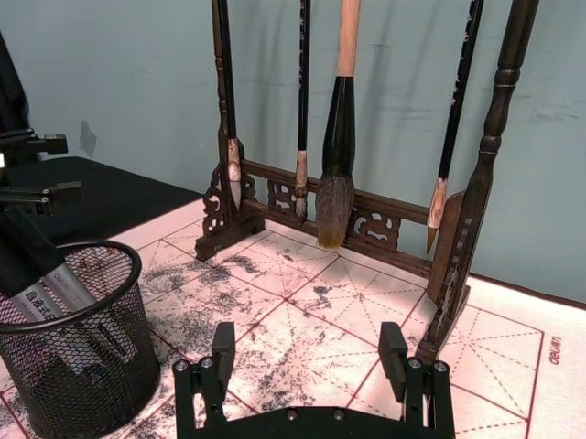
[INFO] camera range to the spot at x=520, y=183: 33.4cm.
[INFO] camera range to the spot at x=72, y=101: 72.3cm.
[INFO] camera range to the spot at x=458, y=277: 26.1cm.
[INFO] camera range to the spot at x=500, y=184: 34.4cm.
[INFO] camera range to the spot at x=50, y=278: 22.6cm.
